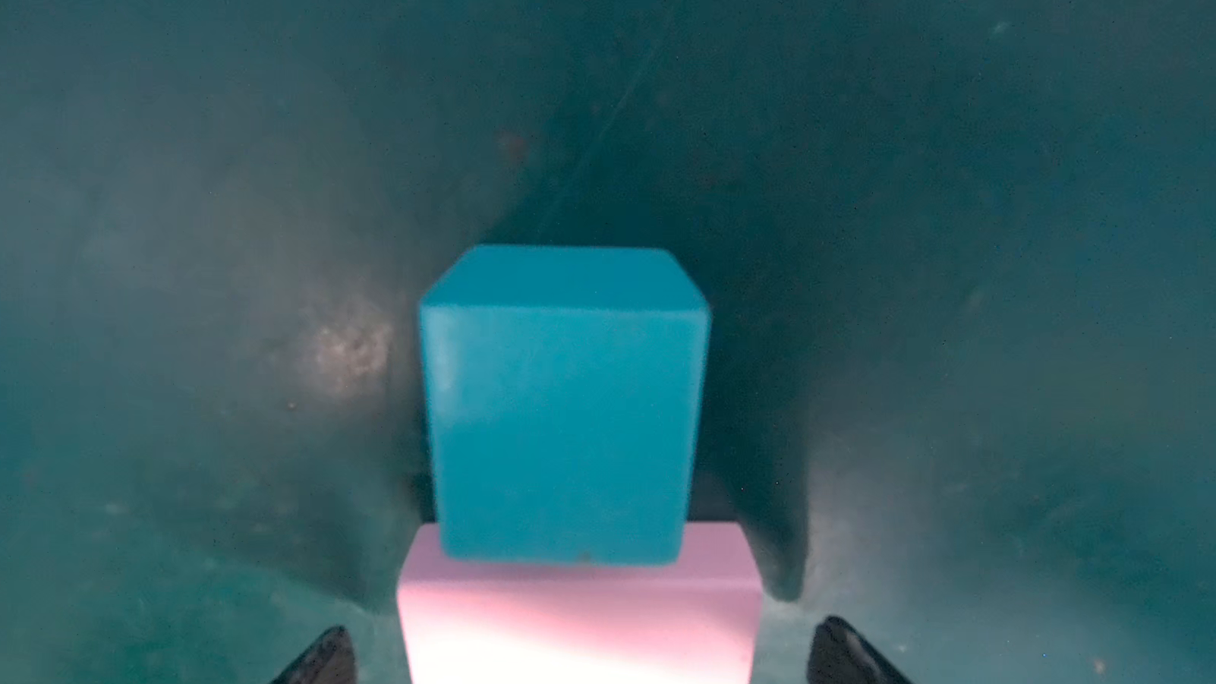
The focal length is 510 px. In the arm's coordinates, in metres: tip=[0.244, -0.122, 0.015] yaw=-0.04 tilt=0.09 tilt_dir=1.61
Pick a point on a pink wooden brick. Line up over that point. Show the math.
Pink wooden brick: at (521, 637)
Where the gripper would land: (574, 650)
Gap right in the image ≈ -0.008 m
Gap up in the image ≈ 0.008 m
Image right, in the arm's axes = (cos(yaw), sin(yaw)) = (cos(-0.04), sin(-0.04)) = (0.999, -0.040)
Image up, in the arm's axes = (-sin(yaw), cos(yaw)) = (0.040, 0.999)
Move = gap right × image right + gap up × image up = -0.008 × (0.999, -0.040) + 0.008 × (0.040, 0.999) = (-0.008, 0.008) m
Goal = tip + move = (0.244, -0.122) + (-0.008, 0.008) = (0.236, -0.114) m
Distance to move = √((-0.008)² + 0.008²) = 0.011 m
Lined up before moving (within 0.02 m)? 0.011 < 0.02, so yes
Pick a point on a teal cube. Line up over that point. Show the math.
Teal cube: at (562, 333)
Where the gripper would land: (574, 650)
Gap right in the image ≈ -0.001 m
Gap up in the image ≈ 0.064 m
Image right, in the arm's axes = (cos(yaw), sin(yaw)) = (cos(-0.04), sin(-0.04)) = (0.999, -0.040)
Image up, in the arm's axes = (-sin(yaw), cos(yaw)) = (0.040, 0.999)
Move = gap right × image right + gap up × image up = -0.001 × (0.999, -0.040) + 0.064 × (0.040, 0.999) = (0.002, 0.064) m
Goal = tip + move = (0.244, -0.122) + (0.002, 0.064) = (0.246, -0.058) m
Distance to move = √(0.002² + 0.064²) = 0.064 m
Lined up before moving (within 0.02 m)? 0.064 ≥ 0.02, so no
